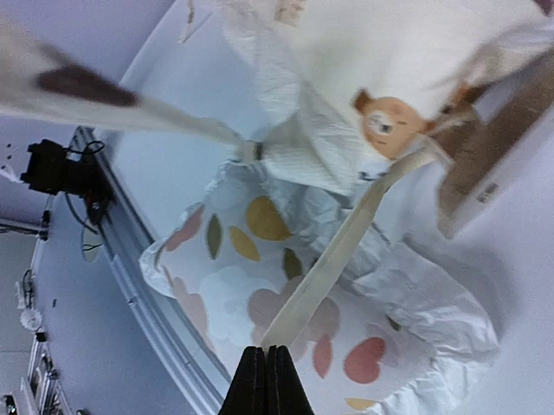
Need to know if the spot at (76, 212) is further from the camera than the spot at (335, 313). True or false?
true
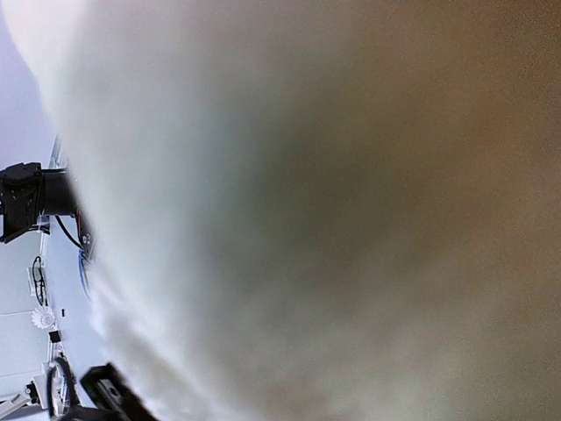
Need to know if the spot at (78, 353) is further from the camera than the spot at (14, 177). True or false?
true
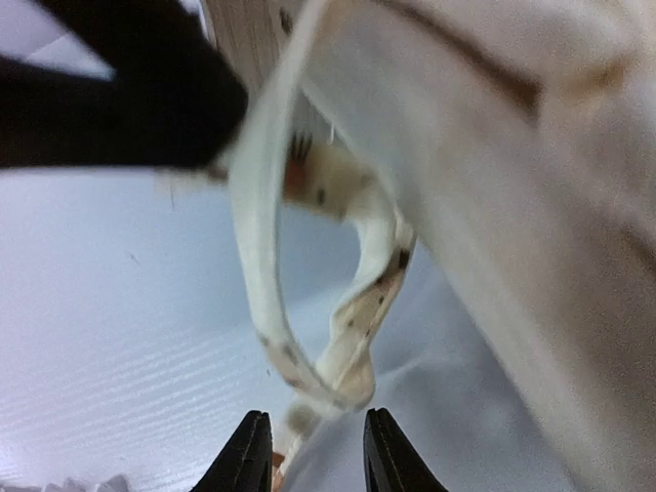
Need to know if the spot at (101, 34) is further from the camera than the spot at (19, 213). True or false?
false
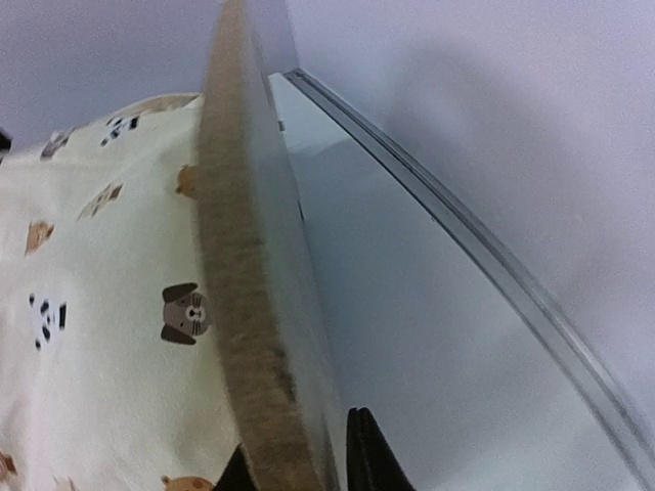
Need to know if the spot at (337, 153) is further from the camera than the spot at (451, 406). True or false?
true
